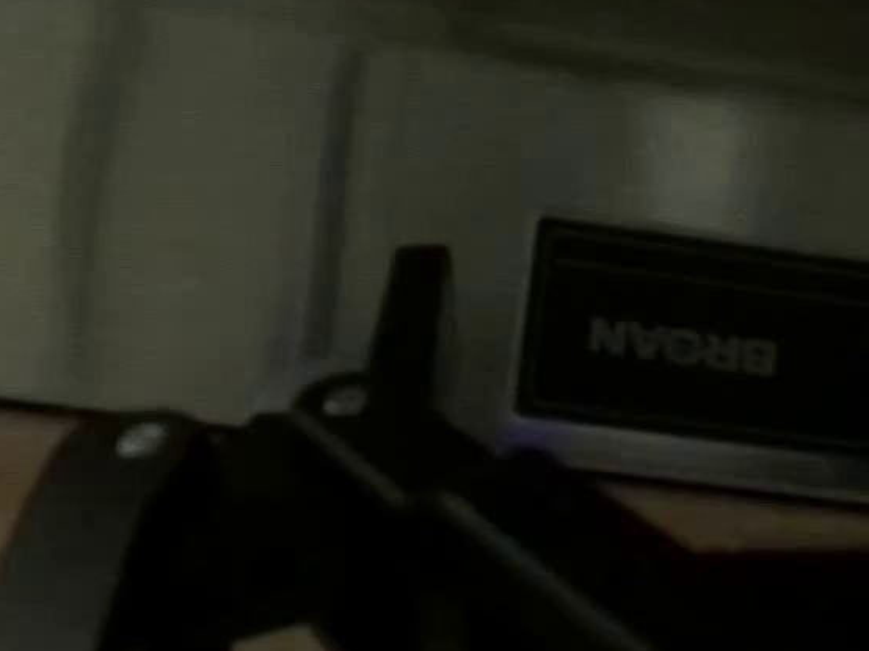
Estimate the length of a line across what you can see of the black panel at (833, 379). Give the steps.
Actual span ≈ 2.9 cm
Edge pixels: (825, 448), (848, 261)
Span in pixels = sqrt((848 - 825)^2 + (448 - 261)^2) = 188 px
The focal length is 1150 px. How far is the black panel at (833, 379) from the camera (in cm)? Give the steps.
Depth = focal length * actual span / span in pixels = 1150 * 2.9 / 188 = 17.7 cm
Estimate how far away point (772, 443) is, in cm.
17.5
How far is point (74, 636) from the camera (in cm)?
8.3
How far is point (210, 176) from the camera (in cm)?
17.0
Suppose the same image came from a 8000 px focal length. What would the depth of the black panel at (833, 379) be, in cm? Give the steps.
Depth = focal length * actual span / span in pixels = 8000 * 2.9 / 188 = 123.4 cm
